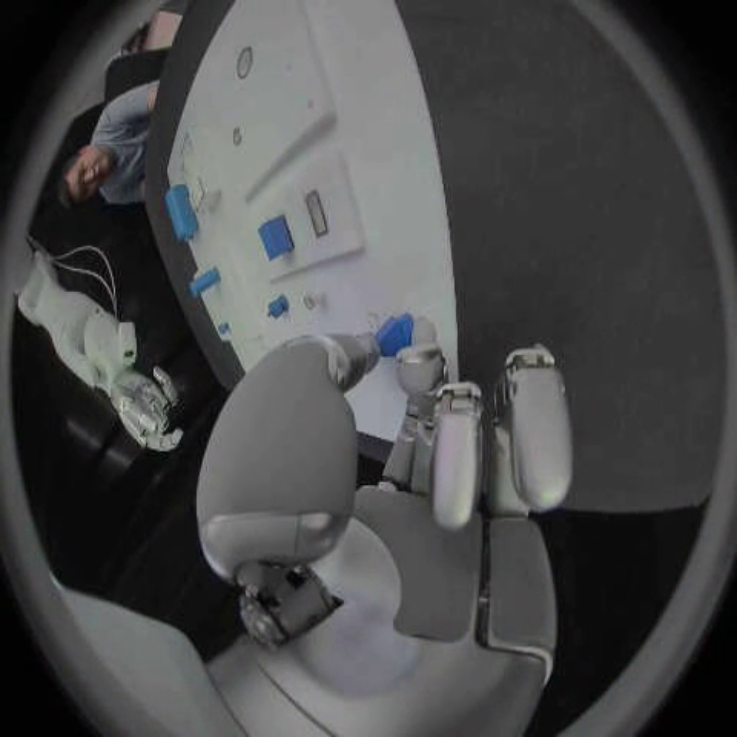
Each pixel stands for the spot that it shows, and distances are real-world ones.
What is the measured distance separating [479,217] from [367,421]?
19.8cm

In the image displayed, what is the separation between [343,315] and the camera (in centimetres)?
17.2

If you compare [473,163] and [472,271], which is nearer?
[473,163]

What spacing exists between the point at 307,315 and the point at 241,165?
5.11 inches

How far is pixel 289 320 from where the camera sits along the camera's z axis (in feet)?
0.699

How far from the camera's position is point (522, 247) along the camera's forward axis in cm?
8.7

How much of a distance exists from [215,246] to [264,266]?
113mm

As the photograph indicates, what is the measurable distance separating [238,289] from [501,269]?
27.7 cm

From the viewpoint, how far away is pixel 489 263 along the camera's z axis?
10.0 cm

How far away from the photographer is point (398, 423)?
214mm

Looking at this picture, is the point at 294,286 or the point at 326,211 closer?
the point at 326,211

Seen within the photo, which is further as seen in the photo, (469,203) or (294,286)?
(294,286)

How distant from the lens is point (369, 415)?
232mm

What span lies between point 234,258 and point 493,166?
255mm

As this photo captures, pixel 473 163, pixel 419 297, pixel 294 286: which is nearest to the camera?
pixel 473 163

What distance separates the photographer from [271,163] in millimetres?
113

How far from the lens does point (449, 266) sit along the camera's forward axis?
112mm

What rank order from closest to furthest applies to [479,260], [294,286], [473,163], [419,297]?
[473,163], [479,260], [419,297], [294,286]

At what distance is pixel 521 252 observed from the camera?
0.290ft

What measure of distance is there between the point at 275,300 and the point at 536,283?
218 mm

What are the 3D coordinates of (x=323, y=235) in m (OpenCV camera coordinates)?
(-0.032, -0.073, 0.128)

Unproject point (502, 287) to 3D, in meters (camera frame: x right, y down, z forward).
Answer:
(0.077, -0.038, 0.103)

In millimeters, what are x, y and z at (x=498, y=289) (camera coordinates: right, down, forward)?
(75, -38, 105)
